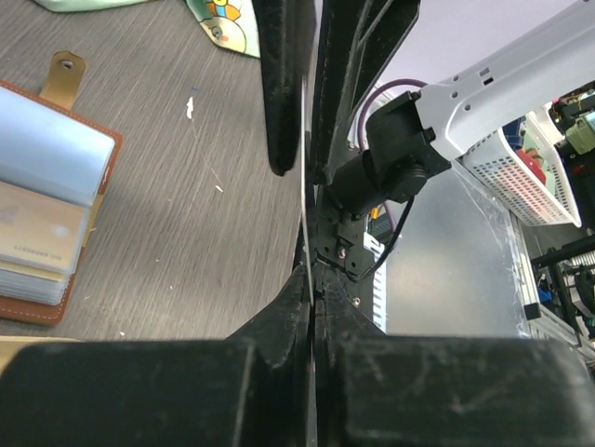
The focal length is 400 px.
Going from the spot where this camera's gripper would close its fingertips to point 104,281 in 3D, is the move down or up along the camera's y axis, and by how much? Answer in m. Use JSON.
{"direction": "down", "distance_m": 0.022}

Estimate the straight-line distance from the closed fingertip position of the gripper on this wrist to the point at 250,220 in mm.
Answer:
251

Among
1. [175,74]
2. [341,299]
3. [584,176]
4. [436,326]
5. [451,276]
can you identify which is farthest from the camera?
[584,176]

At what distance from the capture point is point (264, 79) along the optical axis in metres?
0.11

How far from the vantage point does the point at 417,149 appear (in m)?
0.37

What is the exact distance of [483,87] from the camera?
0.34 meters

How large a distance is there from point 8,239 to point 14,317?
4.5cm

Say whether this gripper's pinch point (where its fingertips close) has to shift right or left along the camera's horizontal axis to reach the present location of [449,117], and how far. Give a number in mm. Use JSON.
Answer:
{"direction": "right", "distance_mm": 131}

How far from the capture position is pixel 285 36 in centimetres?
10.5

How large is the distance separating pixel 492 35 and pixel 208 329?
2.004ft

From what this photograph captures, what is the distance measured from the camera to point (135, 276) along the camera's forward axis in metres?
0.30

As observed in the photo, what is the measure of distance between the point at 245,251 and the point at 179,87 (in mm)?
181

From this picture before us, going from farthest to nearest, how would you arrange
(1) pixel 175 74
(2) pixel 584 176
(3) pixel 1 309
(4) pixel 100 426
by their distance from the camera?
(2) pixel 584 176, (1) pixel 175 74, (3) pixel 1 309, (4) pixel 100 426

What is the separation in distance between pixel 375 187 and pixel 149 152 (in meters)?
0.23

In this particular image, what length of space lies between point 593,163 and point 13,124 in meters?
4.79

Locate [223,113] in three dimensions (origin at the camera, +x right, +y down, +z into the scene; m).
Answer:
(-0.078, -0.117, 0.433)

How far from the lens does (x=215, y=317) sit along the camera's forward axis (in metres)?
0.33

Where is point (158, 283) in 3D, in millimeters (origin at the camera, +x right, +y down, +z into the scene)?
(-105, 46, 309)

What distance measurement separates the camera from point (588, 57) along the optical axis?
29.2cm

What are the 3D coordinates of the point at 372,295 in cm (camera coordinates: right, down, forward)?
(8.6, 8.3, 45.7)

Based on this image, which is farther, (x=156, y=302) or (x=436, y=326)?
(x=436, y=326)

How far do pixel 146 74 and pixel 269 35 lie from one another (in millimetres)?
326

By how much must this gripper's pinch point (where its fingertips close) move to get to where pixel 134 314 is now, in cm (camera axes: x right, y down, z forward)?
(-12.0, 4.5, 13.9)

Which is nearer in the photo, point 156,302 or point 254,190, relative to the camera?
point 156,302

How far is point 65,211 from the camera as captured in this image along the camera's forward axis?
275 millimetres

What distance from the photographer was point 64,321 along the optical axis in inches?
10.24

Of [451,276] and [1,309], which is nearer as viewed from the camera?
[1,309]
